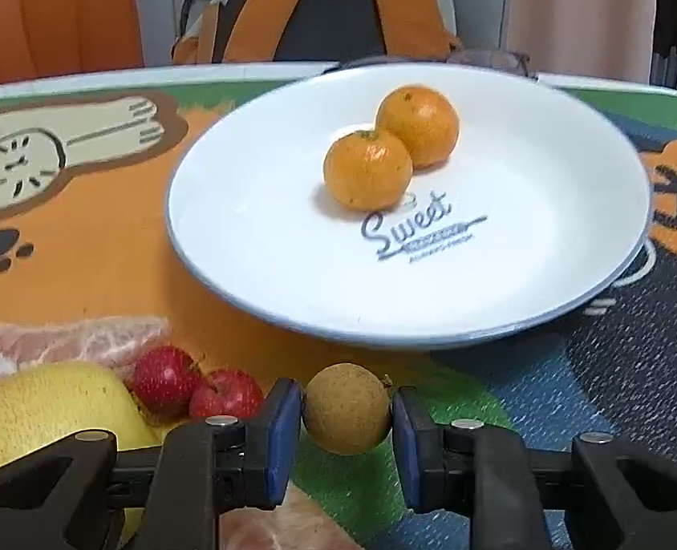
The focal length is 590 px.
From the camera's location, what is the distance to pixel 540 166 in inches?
10.89

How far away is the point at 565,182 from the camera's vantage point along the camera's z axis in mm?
262

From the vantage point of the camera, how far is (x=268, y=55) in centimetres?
63.2

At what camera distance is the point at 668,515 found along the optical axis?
6.2cm

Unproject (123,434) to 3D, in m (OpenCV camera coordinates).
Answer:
(-0.057, 0.043, 0.148)

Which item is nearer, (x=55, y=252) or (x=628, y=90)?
(x=55, y=252)

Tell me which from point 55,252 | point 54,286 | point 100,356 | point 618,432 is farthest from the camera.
point 55,252

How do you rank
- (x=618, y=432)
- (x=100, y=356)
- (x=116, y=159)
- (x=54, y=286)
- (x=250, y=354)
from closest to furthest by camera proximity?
(x=618, y=432)
(x=100, y=356)
(x=250, y=354)
(x=54, y=286)
(x=116, y=159)

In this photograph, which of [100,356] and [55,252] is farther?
[55,252]

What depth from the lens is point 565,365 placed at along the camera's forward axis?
0.683 ft

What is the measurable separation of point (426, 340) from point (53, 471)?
4.53 inches

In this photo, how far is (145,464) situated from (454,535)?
0.109 meters

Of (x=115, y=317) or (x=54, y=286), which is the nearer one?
(x=115, y=317)

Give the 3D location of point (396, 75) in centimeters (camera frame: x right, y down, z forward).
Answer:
(3.2, -11.0, 31.8)

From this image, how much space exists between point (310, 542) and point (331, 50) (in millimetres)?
567

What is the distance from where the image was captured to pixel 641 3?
121.8 cm

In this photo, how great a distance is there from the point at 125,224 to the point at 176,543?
0.864 ft

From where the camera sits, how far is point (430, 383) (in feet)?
0.687

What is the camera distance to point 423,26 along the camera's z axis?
23.78 inches

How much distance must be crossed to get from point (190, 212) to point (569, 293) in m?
0.151

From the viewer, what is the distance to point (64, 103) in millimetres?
449

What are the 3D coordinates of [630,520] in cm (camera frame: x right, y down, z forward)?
(3.6, 3.1, 6.3)

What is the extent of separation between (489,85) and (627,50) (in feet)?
4.247
